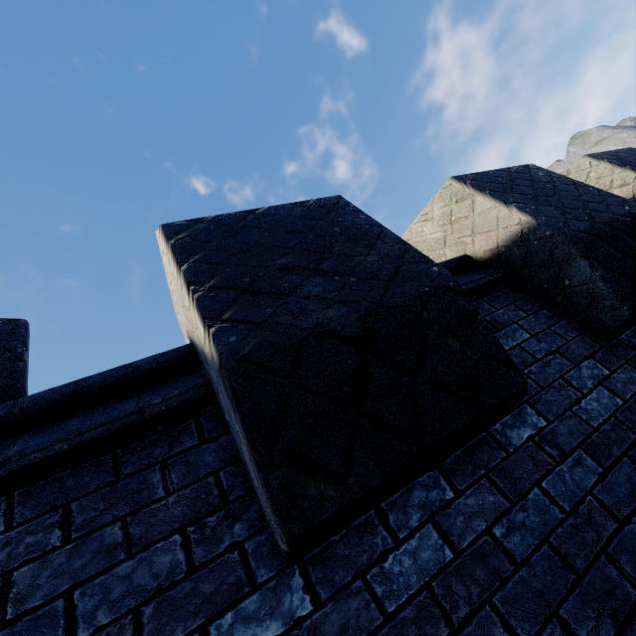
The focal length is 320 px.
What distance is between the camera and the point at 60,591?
109cm

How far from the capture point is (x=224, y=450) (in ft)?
4.87

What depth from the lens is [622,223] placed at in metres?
2.59

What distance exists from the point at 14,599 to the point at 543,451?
88.7 inches

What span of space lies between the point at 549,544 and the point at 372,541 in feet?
2.46

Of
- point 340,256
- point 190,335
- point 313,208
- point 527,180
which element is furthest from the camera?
point 527,180

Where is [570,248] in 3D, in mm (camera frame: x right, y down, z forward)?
(1827, -499, 2297)

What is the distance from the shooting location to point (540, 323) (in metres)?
2.36

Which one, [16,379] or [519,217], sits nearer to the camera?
[16,379]

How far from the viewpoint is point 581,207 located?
2.69 metres

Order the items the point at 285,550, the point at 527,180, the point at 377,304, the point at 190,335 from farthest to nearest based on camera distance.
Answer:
1. the point at 527,180
2. the point at 190,335
3. the point at 377,304
4. the point at 285,550

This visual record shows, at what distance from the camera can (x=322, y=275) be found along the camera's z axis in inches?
65.4

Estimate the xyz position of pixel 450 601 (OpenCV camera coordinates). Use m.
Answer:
(0.49, 1.04, 1.17)

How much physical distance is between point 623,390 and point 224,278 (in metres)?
2.47

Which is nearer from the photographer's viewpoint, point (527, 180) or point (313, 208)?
point (313, 208)

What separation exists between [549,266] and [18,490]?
11.2 ft

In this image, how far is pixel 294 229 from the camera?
1993mm

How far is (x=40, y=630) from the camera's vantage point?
1023 mm

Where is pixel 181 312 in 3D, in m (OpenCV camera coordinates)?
(-0.88, -0.04, 2.04)

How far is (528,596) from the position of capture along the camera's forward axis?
1195 mm

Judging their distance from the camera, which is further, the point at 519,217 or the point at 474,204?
the point at 474,204

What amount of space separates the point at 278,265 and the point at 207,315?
0.49 meters

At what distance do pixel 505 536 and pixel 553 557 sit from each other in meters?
0.18
